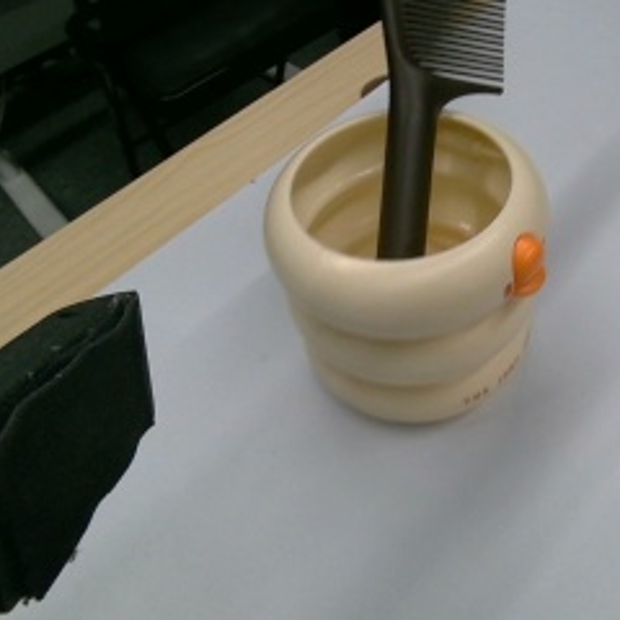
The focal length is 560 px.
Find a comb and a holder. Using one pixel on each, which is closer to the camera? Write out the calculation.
Comb: pixel (412, 122), depth ≈ 20.4 cm
Holder: pixel (409, 290), depth ≈ 17.5 cm
Comparison: 17.5 < 20.4
Closer to the camera: holder
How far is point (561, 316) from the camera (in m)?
0.270
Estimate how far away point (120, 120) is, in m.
1.097
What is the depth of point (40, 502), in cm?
6.6
